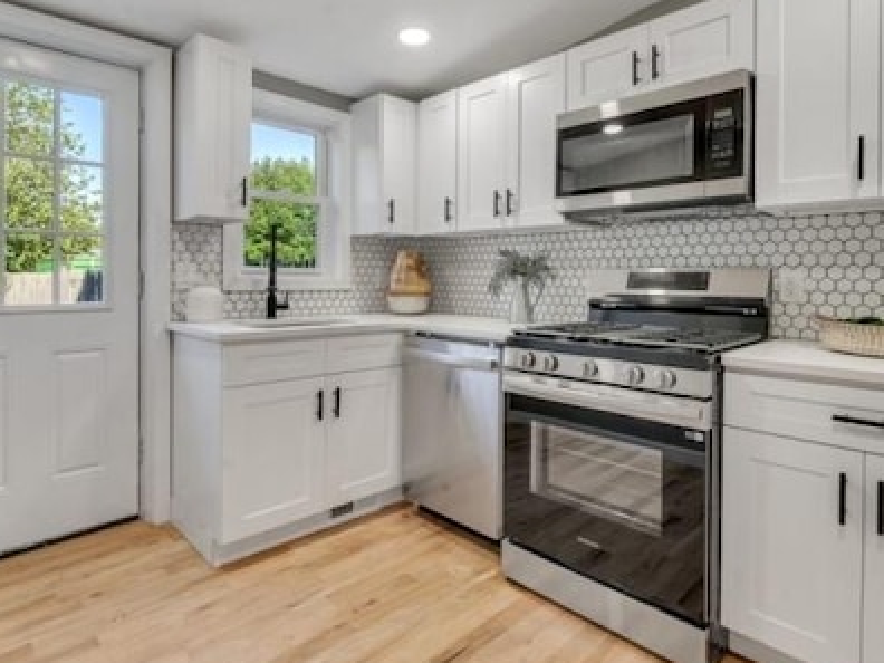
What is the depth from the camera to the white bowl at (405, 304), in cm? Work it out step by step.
Edges: (386, 304), (429, 304)
Physical size parallel to the image plane ≈ 25.9 cm
Size in the image = 429 − 386 = 43 px
Focal length ≈ 580 px
Distance = focal length × physical size ÷ size in the image = 580 × 25.9 ÷ 43 = 349.3 cm
